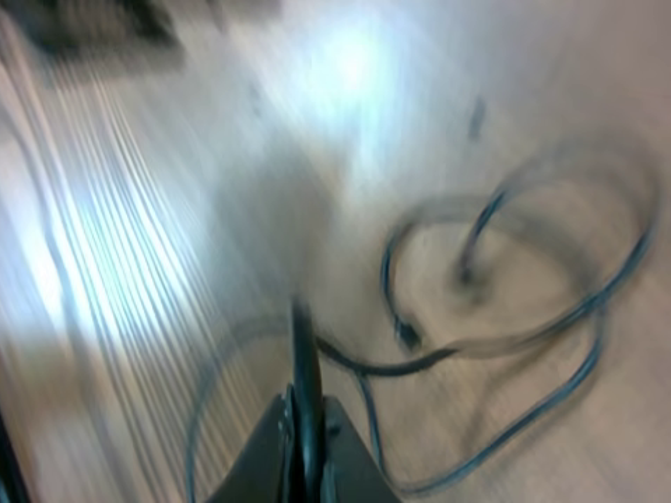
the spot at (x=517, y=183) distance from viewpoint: 32.8cm
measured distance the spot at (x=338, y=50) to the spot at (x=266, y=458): 36.6cm
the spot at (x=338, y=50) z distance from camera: 37.4cm
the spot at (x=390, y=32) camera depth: 36.7cm
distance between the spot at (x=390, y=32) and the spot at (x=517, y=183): 15.8cm
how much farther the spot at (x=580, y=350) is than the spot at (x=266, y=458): 23.8cm
